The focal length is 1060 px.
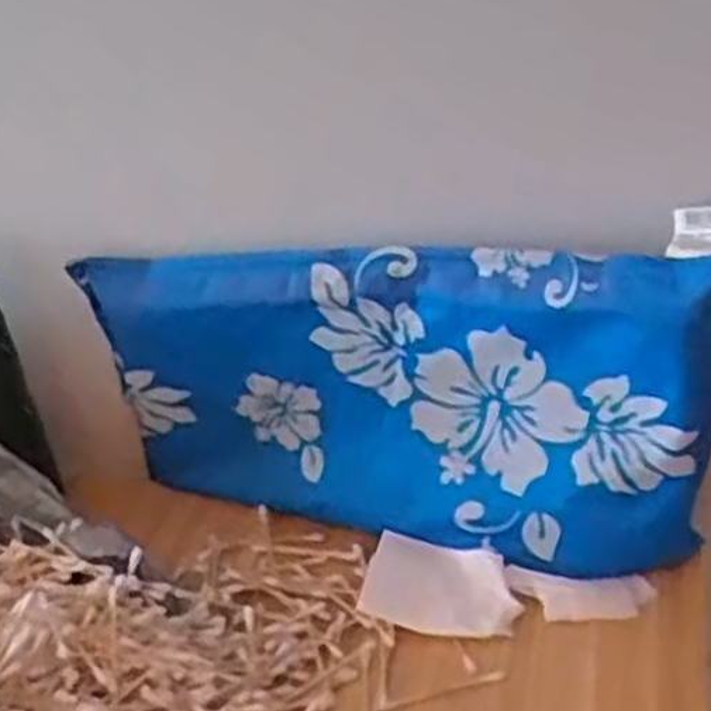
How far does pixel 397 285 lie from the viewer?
58.0 centimetres

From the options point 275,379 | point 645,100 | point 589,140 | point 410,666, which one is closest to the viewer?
point 645,100

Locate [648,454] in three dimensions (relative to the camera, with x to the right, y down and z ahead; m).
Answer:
(0.151, 0.051, 0.551)

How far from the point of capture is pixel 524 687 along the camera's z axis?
0.55 metres

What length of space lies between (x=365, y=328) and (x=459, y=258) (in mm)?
72

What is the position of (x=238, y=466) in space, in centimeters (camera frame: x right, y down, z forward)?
(-7.4, 7.1, 67.7)

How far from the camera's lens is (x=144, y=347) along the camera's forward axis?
0.65 metres

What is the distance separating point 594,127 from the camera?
498 mm

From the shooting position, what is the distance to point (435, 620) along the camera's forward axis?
582 millimetres

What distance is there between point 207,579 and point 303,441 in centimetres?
10.0

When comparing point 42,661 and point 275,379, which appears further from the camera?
point 275,379

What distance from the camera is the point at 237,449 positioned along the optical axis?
0.67m

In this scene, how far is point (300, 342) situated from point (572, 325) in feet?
0.53

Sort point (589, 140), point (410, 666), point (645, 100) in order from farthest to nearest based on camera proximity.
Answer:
point (410, 666)
point (589, 140)
point (645, 100)

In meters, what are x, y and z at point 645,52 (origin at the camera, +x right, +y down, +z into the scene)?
(0.118, -0.123, 0.429)

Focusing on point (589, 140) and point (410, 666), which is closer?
point (589, 140)

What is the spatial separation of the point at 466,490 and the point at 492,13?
0.889 feet

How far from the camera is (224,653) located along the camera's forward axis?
1.868 ft

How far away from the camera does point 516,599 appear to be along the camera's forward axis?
1.918ft

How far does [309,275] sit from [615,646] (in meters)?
0.26

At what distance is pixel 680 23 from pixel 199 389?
371 mm

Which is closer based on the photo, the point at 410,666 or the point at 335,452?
the point at 410,666

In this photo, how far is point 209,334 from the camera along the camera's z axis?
2.074ft
